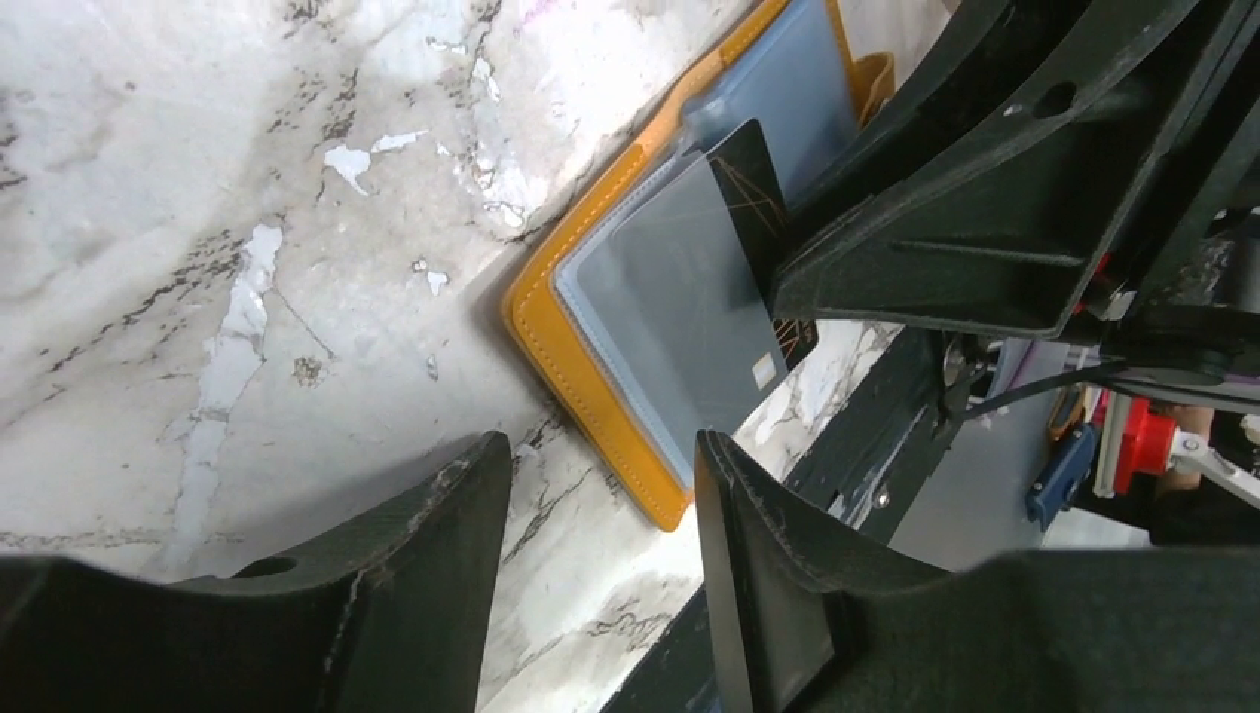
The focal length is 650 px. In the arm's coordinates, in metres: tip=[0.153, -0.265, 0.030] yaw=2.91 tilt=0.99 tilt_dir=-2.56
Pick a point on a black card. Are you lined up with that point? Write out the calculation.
Black card: at (742, 164)
Spot straight below the gripper: (547, 427)
Gap right in the image ≈ 0.054 m
Gap up in the image ≈ 0.066 m
Image right, in the arm's axes = (cos(yaw), sin(yaw)) = (cos(2.91), sin(2.91)) = (-0.973, 0.230)
Image up, in the arm's axes = (-sin(yaw), cos(yaw)) = (-0.230, -0.973)
Move = gap right × image right + gap up × image up = 0.054 × (-0.973, 0.230) + 0.066 × (-0.230, -0.973) = (-0.068, -0.052) m
New position = tip + move = (0.153, -0.265) + (-0.068, -0.052) = (0.085, -0.317) m
Length of the move = √((-0.068)² + (-0.052)²) = 0.086 m
Lined up (within 0.02 m)? 0.086 ≥ 0.02, so no
